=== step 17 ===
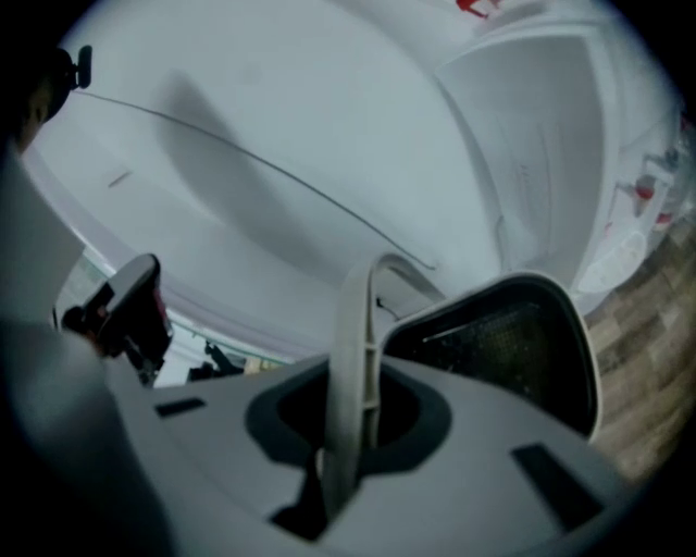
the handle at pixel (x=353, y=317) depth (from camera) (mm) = 99
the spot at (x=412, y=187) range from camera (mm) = 344
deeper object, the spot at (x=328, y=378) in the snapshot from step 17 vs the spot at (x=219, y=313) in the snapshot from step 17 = spot at (x=219, y=313) in the snapshot from step 17
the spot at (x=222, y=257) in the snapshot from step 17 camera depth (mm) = 407
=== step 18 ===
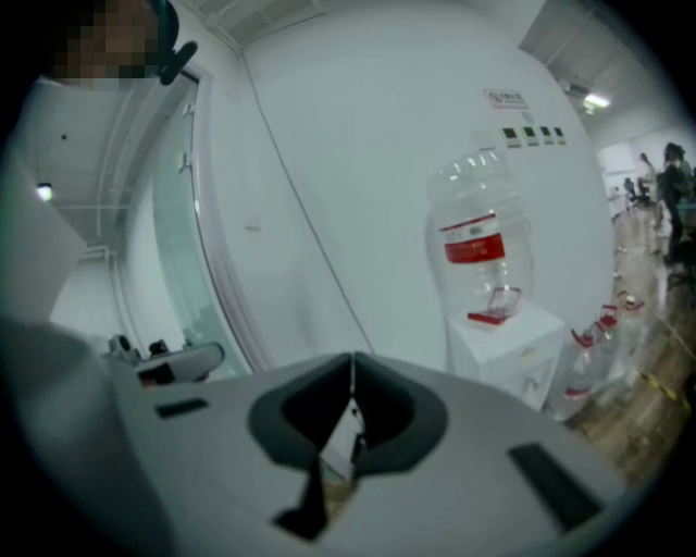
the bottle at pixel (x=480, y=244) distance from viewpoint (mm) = 307
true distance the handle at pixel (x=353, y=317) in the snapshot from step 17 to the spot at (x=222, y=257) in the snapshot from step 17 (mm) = 493
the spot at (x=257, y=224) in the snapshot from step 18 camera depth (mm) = 648
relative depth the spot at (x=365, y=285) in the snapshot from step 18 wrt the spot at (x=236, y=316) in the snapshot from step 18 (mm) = 163
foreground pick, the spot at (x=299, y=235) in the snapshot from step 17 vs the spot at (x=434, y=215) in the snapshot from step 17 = spot at (x=434, y=215) in the snapshot from step 17
